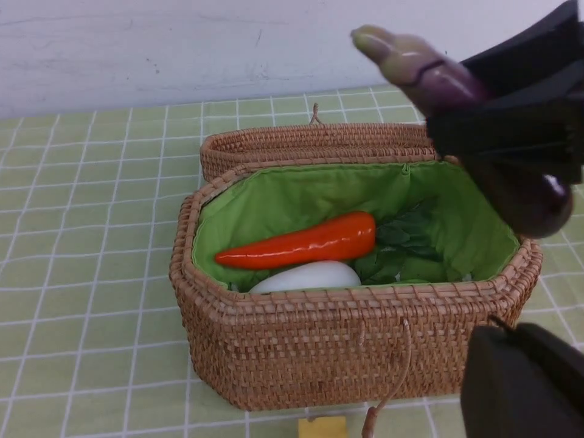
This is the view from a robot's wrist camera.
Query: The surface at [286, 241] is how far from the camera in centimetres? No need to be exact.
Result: I'd estimate 47 cm.
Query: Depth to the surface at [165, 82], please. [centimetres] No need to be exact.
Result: It's roughly 74 cm from the lens.
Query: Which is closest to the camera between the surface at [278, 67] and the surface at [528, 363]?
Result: The surface at [528, 363] is the nearer one.
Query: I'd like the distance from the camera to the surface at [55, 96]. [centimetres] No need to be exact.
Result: 75 cm from the camera.
